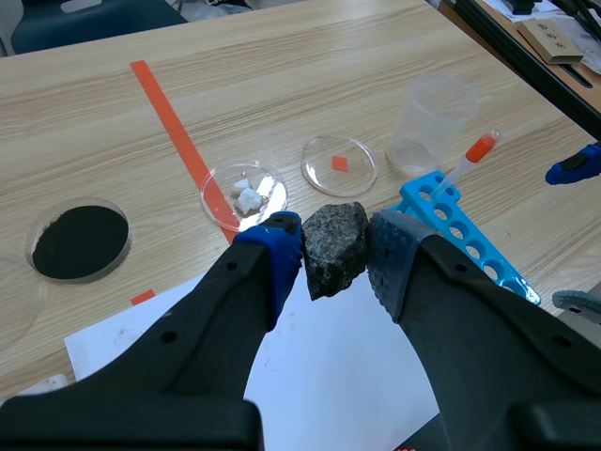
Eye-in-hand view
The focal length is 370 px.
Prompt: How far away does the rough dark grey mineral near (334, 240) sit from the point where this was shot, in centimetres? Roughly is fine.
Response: Around 14 cm.

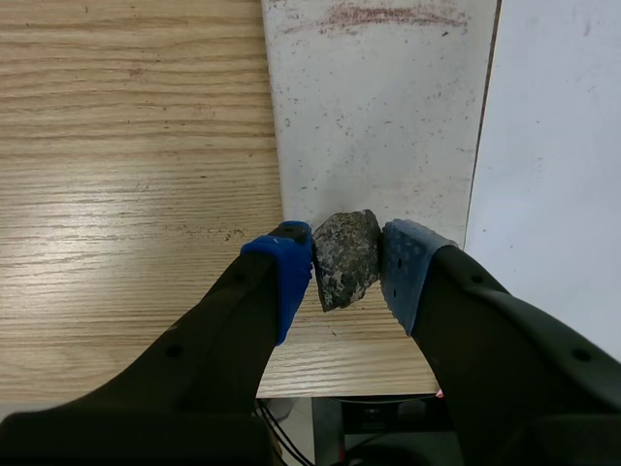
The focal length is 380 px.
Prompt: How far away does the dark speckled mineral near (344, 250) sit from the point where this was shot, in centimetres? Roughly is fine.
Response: Around 13 cm.

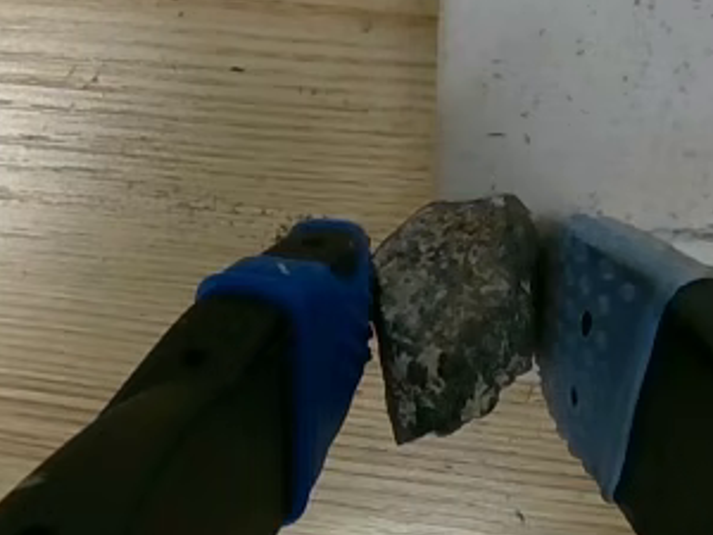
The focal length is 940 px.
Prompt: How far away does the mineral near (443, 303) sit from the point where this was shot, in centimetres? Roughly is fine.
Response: Around 13 cm.

